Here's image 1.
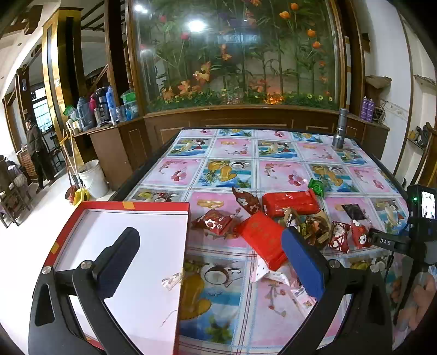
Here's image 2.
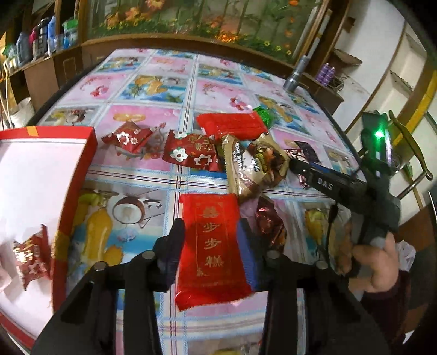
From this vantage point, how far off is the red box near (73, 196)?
About 12.1 centimetres.
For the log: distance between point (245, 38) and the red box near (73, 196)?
Somewhere around 141.8 centimetres.
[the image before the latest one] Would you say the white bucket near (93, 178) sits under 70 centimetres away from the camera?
no
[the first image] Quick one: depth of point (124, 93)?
Roughly 116.0 centimetres from the viewpoint.
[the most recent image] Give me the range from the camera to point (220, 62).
Close to 46.2 centimetres.
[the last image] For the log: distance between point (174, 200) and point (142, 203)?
Estimated: 3.2 centimetres.
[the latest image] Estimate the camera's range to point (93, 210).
Its depth is about 13.6 centimetres.
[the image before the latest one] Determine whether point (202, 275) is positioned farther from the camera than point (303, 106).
no
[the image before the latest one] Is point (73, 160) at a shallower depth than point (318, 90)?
no
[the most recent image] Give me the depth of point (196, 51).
About 94.0 centimetres from the camera.
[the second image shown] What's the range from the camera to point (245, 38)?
About 93.2 centimetres from the camera.
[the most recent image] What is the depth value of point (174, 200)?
Around 16.6 centimetres.
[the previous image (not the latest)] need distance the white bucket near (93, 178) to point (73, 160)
About 33.0 centimetres.
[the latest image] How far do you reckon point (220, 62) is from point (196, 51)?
It comes to 72.0 centimetres.
